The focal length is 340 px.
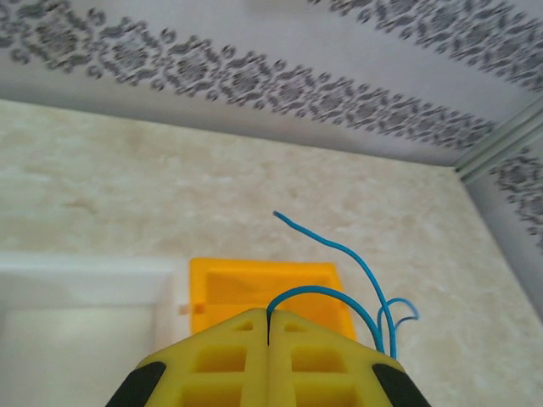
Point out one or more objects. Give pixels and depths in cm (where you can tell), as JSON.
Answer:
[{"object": "blue-green cable", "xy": [327, 289]}, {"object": "yellow bin", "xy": [263, 284], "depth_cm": 26.1}]

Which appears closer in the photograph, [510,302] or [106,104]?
[106,104]

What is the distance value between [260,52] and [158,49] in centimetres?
10.1

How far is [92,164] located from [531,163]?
628 mm

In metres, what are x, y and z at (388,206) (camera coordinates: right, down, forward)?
(0.172, 0.000, 0.470)

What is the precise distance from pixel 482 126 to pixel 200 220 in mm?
484

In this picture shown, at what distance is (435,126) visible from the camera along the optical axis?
51.2 centimetres

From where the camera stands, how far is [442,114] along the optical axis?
49.0 cm

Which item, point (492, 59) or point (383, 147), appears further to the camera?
point (383, 147)

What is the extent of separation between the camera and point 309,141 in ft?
1.57

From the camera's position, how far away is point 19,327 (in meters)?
0.23

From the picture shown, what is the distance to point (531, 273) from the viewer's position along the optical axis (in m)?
0.52

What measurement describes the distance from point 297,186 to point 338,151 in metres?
0.12

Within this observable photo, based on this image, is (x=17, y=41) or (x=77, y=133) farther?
(x=77, y=133)

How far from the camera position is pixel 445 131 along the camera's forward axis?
1.730 feet

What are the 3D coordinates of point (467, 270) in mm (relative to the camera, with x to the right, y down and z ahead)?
(286, 92, 468)

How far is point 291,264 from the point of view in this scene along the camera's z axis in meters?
0.26

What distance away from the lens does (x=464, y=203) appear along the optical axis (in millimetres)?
564
